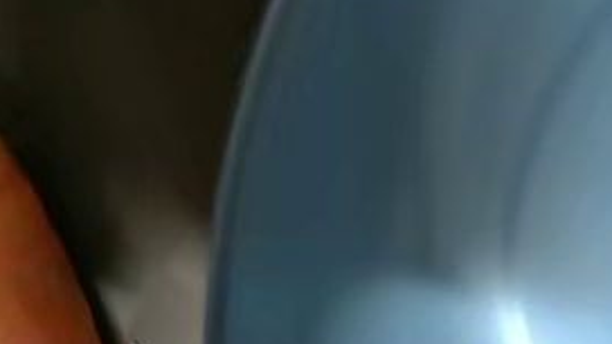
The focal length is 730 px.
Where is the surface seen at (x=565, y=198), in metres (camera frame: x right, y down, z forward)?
(0.041, 0.004, 0.113)

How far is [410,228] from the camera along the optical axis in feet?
0.35

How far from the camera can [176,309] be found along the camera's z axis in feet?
0.39

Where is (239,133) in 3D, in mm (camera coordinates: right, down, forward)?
(-10, -5, 108)

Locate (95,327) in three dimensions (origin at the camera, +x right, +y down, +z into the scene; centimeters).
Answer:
(-3.3, 2.4, 11.4)

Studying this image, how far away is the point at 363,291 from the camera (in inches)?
4.26

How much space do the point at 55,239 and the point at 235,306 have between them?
0.095 ft

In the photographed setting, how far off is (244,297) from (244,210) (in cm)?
1.3

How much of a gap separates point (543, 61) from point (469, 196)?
2.2 cm

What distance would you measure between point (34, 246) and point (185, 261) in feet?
0.08

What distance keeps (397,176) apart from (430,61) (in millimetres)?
17

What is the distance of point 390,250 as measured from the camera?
108 mm

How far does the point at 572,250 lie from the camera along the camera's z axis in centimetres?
11.6

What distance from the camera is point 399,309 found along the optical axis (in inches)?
4.33

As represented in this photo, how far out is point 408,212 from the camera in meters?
0.11

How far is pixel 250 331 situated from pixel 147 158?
31 mm

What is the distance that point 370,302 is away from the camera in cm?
10.9

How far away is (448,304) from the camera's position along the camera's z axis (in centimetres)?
11.2
